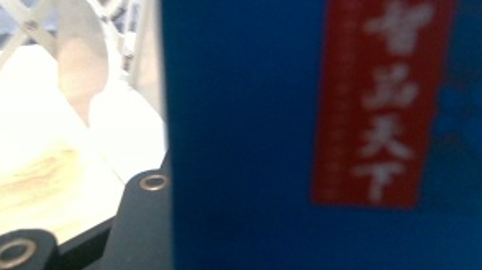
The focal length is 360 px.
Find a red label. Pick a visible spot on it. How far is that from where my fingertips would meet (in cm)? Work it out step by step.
Where the fingertips would meet: at (270, 128), depth ~ 11.4 cm
Red label: at (391, 84), depth ~ 4.3 cm
Forward = object depth - fingertip depth = 4.3 - 11.4 = -7.1 cm
Right of the fingertips ~ 0.8 cm
Down from the fingertips ~ -1.0 cm
Total distance = sqrt(forward**2 + right**2 + down**2) = sqrt((-7.1)**2 + 0.8**2 + (-1.0)**2) = 7.2 cm
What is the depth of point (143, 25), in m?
0.399
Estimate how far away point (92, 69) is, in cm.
30.5
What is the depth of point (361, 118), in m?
0.044
